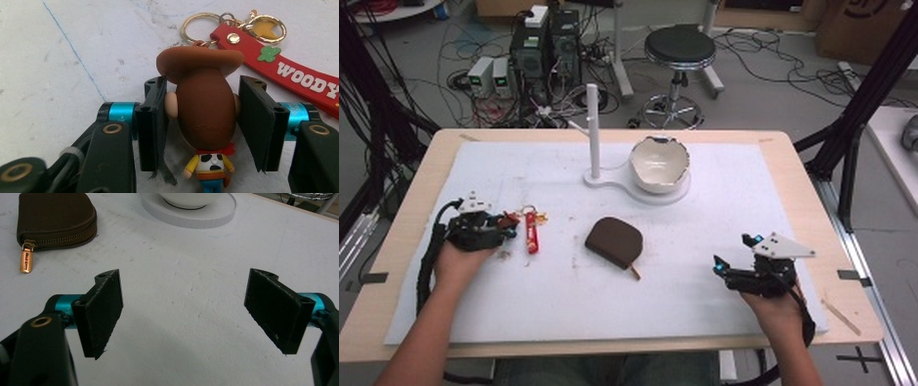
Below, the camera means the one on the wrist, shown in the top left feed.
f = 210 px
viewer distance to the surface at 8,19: 0.15 m.
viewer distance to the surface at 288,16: 0.14 m.
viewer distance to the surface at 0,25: 0.14 m.
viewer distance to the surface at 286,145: 0.09 m.
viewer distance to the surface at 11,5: 0.15 m.
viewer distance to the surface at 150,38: 0.13 m.
